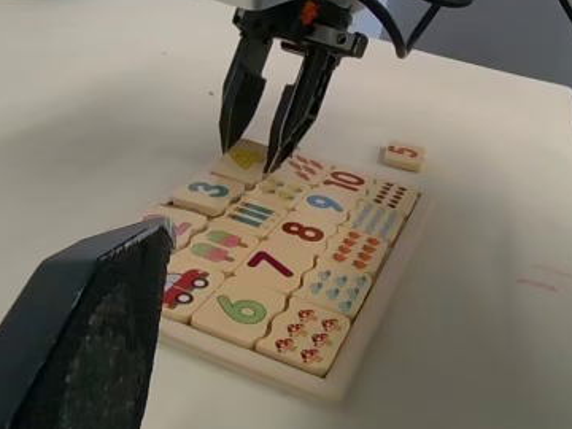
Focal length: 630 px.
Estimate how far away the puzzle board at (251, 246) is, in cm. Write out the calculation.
Actual size ≈ 12.1 cm
Edge pixels: (155, 208), (388, 301)
Apparent size = √((388 - 155)² + (301 - 208)²) = 251 px
Depth = focal length × actual size / apparent size = 630 × 12.1 / 251 = 30.4 cm
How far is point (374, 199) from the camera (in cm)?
36.2
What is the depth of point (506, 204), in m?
0.401
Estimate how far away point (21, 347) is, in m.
0.061
